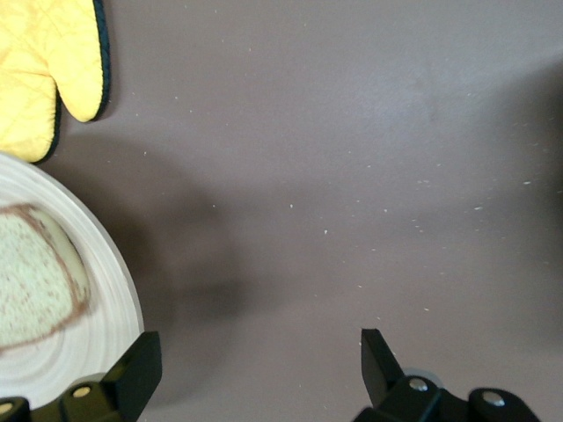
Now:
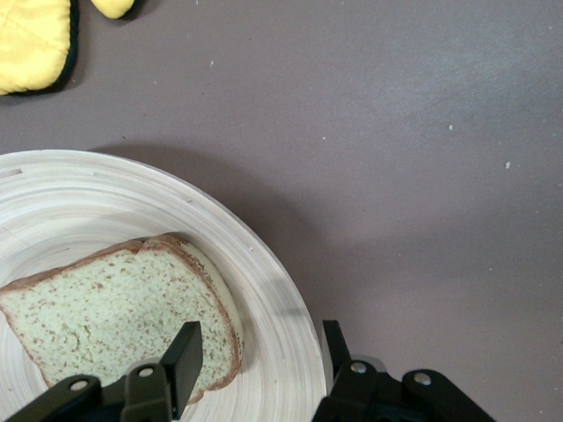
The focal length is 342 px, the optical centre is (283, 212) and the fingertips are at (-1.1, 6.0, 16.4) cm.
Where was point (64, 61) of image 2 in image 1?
[49, 145]
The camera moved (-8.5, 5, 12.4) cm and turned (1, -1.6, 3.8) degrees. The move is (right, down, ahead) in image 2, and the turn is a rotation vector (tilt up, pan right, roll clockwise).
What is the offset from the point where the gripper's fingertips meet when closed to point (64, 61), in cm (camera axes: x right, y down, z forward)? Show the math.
In image 1: (49, 145)
Lens distortion: small
Corrected for the turn = (49, 145) rotated by (-1, 1.6, -3.8) degrees = (60, 167)
Parallax in y = 167 − 61 = 106 px
Pixels from centre = 167 − 212 = -45 px
Depth = (focal length × move down − pixels from centre × move ahead) ÷ parallax = (342 × 5 − (-45) × 12.4) ÷ 106 = (1710 − (-558)) ÷ 106 = 2268 ÷ 106 = 21.4 cm
Right of the camera ≈ -13.9 cm
Down from the camera ≈ -9.6 cm
From the fingertips = (right, down, depth) − fingertips = (-13.9, -9.6, 21.4) − (-1.1, 6.0, 16.4) = (-12.8, -15.6, 5.0) cm
Between the fingers? no
